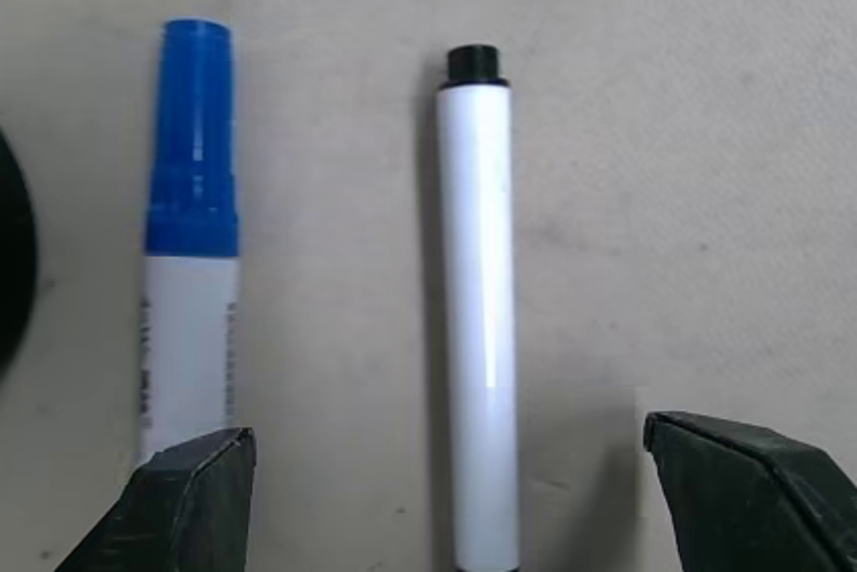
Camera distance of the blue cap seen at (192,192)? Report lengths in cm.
10.4 cm.
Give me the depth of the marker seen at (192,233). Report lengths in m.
0.104 m.
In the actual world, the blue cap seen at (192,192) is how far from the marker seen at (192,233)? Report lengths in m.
0.005 m.
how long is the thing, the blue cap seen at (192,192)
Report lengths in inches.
1.2 in.
